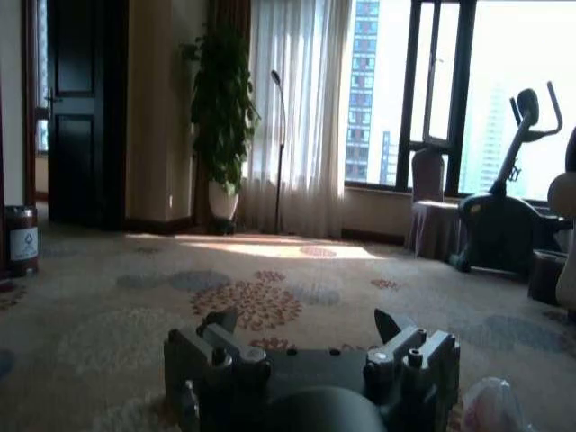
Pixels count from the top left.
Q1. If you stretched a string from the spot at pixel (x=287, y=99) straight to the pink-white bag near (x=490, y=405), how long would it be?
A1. Around 3.23 m.

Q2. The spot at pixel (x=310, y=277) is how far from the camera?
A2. 2.00 m.

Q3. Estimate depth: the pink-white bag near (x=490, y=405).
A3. 0.66 m, roughly.

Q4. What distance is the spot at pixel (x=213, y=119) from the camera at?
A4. Roughly 2.85 m.

